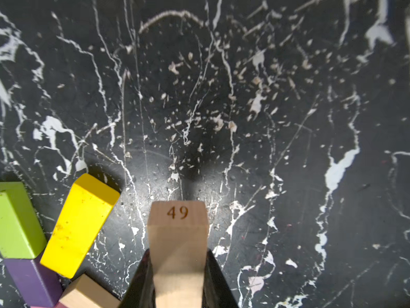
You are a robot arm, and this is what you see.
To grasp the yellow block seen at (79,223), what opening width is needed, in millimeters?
Approx. 29 mm

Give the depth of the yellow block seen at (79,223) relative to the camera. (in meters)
Approx. 0.13 m

